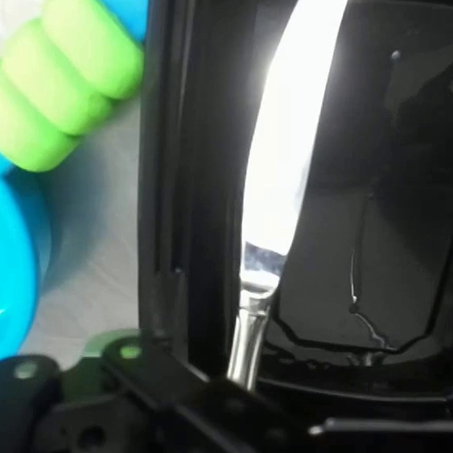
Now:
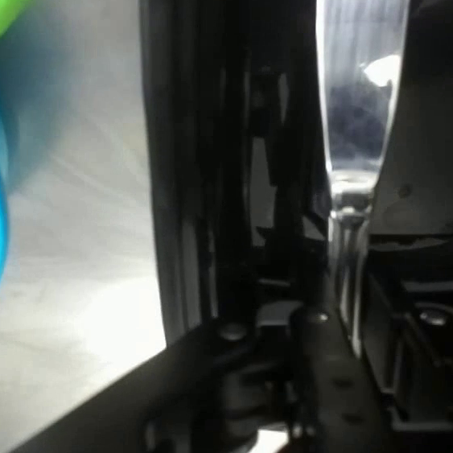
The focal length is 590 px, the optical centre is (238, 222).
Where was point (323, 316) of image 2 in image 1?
on the gripper
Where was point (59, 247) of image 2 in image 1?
[79, 332]
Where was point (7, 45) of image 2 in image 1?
[63, 177]
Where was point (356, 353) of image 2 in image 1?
on the gripper
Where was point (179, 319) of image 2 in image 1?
hidden
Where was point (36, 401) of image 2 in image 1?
out of view
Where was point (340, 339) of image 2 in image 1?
on the gripper
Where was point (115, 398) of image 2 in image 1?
on the gripper
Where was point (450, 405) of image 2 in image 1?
on the gripper
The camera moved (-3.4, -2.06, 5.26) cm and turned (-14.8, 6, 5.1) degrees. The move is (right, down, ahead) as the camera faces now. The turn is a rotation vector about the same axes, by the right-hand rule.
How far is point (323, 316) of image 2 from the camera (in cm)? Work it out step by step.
Same point in image 1: it moves with the camera, so can't triangulate
Depth: about 12.8 cm
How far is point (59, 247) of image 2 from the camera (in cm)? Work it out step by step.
Same point in image 1: (79, 332)
Lens distortion: small
With the camera's turn undone = (79, 332) rotated by (14.8, -6, -5.1) degrees = (18, 196)
Parallax in y = 196 - 247 = -51 px
Pixels from centre = 196 - 222 = -26 px
Depth = (focal length * move down - pixels from centre * move ahead) / parallax = (590 * (-2.06) - (-26) * 5.26) / (-51) = (-1215.4 - (-136.76)) / (-51) = -1078.64 / (-51) = 21.1 cm
